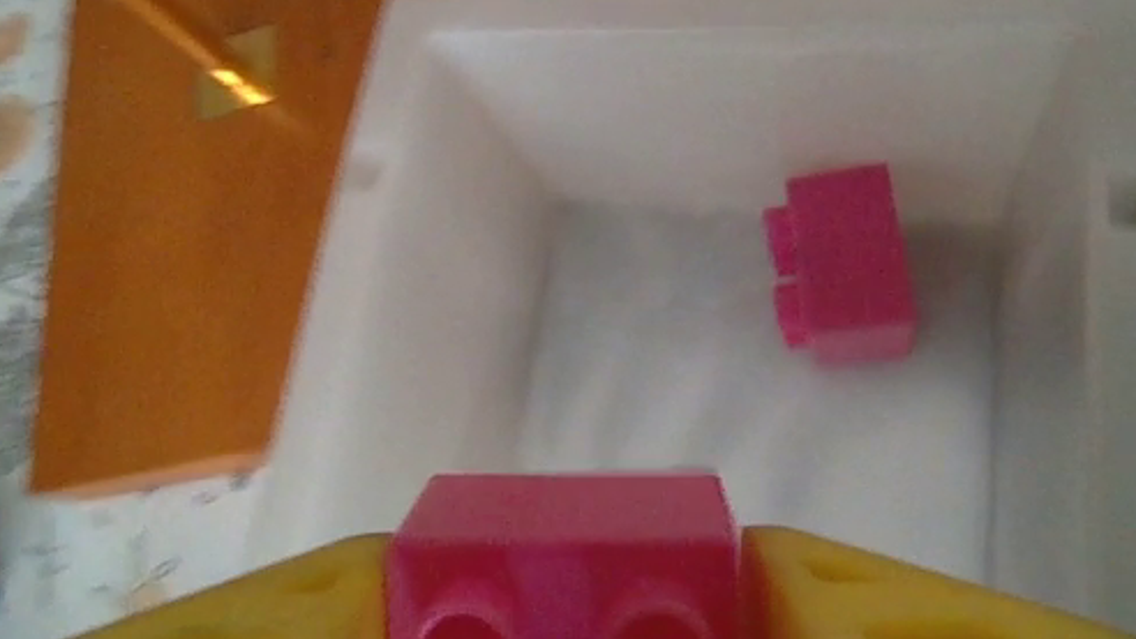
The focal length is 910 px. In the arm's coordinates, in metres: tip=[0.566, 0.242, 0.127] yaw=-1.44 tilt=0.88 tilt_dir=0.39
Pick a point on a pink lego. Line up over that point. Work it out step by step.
Pink lego: at (564, 614)
Going straight down, the gripper lands at: (574, 575)
Error right in the image: about 0.003 m
Error up in the image: about -0.004 m
Image right, in the arm's axes = (cos(yaw), sin(yaw)) = (cos(-1.44), sin(-1.44)) = (0.130, -0.991)
Image up, in the arm's axes = (-sin(yaw), cos(yaw)) = (0.991, 0.130)
Move = error right * image right + error up * image up = 0.003 * (0.130, -0.991) + (-0.004) * (0.991, 0.130) = (-0.004, -0.003) m
Target = tip + move = (0.566, 0.242) + (-0.004, -0.003) = (0.562, 0.239) m
Distance to move = sqrt((-0.004)^2 + (-0.003)^2) = 0.005 m
Lined up to begin with (within 0.02 m)? 0.005 < 0.02, so yes
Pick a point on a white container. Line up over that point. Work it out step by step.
White container: at (543, 277)
Going straight down, the gripper lands at: (574, 575)
Error right in the image: about -0.032 m
Error up in the image: about 0.069 m
Image right, in the arm's axes = (cos(yaw), sin(yaw)) = (cos(-1.44), sin(-1.44)) = (0.130, -0.991)
Image up, in the arm's axes = (-sin(yaw), cos(yaw)) = (0.991, 0.130)
Move = error right * image right + error up * image up = -0.032 * (0.130, -0.991) + 0.069 * (0.991, 0.130) = (0.064, 0.041) m
Target = tip + move = (0.566, 0.242) + (0.064, 0.041) = (0.630, 0.283) m
Distance to move = sqrt(0.064^2 + 0.041^2) = 0.076 m
Lined up to begin with (within 0.02 m)? 0.076 >= 0.02, so no
